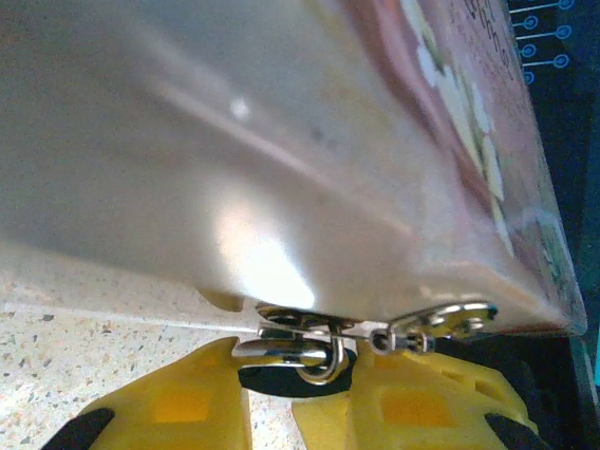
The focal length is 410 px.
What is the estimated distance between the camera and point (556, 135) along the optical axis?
1.842 feet

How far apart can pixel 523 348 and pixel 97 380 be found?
161 millimetres

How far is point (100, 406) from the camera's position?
0.064 m

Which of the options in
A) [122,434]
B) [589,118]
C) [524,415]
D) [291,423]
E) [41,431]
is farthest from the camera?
[589,118]

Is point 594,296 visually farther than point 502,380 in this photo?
Yes

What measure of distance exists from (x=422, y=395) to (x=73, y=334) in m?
0.130

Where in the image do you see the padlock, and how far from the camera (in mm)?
(291, 348), 77 mm

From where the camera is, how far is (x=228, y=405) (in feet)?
0.213

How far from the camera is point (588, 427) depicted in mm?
129

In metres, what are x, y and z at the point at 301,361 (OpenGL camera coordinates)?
(0.000, -0.026, -0.078)

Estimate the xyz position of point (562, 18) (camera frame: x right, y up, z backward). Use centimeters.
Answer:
(34.7, 27.3, -53.7)

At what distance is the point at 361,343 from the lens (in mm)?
87

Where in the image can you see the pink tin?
(220, 118)

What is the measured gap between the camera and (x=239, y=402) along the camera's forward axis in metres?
0.066

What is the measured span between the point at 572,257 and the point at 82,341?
0.624m

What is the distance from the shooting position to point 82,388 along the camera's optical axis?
15.4 centimetres

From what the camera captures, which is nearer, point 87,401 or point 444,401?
point 444,401

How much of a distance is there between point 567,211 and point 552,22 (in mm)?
255

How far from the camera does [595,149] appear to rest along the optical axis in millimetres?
540
